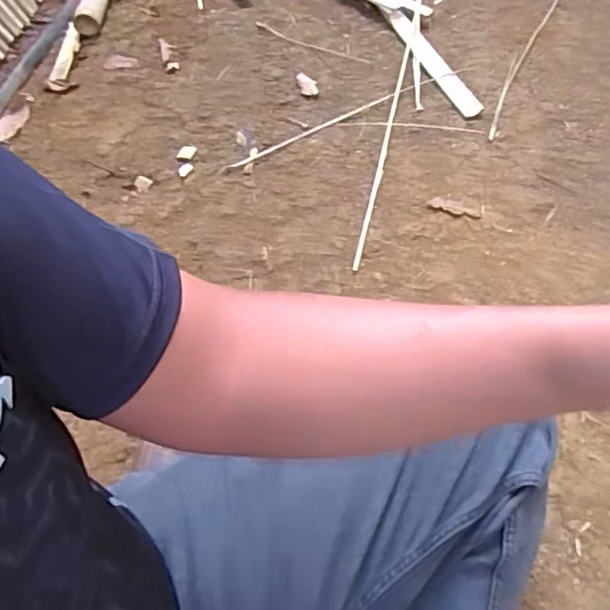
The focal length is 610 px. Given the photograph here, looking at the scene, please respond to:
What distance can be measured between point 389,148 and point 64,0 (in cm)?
111.3

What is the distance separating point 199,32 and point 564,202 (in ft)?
3.20

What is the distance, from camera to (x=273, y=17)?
1421mm

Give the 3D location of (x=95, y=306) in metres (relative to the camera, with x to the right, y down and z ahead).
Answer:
(-0.093, -0.002, 0.292)

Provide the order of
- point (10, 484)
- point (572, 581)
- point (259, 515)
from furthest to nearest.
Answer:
point (572, 581) → point (259, 515) → point (10, 484)

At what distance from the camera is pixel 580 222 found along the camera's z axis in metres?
0.95

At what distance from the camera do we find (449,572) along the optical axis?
21.05 inches

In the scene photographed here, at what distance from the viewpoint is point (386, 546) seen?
511mm

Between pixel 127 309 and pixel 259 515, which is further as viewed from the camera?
pixel 259 515

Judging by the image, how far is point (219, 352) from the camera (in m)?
0.33

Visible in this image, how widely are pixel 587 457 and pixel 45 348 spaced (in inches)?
26.11

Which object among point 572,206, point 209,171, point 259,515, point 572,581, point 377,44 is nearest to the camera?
point 259,515

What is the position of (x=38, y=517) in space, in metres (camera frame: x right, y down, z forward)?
(-0.110, 0.086, 0.285)

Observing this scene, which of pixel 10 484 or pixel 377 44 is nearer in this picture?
pixel 10 484

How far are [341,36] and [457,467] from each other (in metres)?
1.12

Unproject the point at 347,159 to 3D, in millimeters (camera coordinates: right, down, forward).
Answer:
(81, -274, 1100)

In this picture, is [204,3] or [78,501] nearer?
[78,501]

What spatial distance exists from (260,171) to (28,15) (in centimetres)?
89.4

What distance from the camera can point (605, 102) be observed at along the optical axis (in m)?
1.10

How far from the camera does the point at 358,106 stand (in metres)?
1.18

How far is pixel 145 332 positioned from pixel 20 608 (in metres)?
0.12

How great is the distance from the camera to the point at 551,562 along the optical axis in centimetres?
68.7

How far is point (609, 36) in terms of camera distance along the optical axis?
121.2 centimetres
